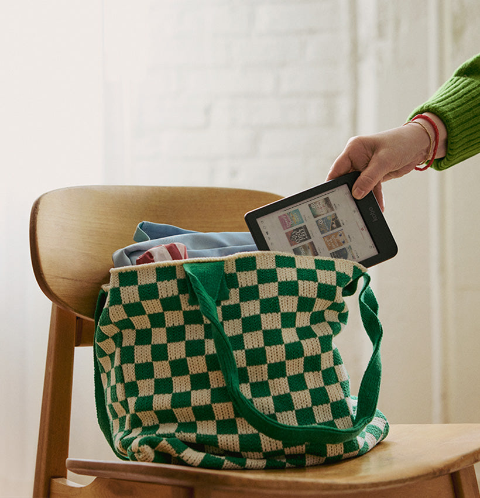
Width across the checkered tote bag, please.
Approximately 311 mm

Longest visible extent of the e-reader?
Approximately 172 mm

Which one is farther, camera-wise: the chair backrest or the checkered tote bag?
The chair backrest

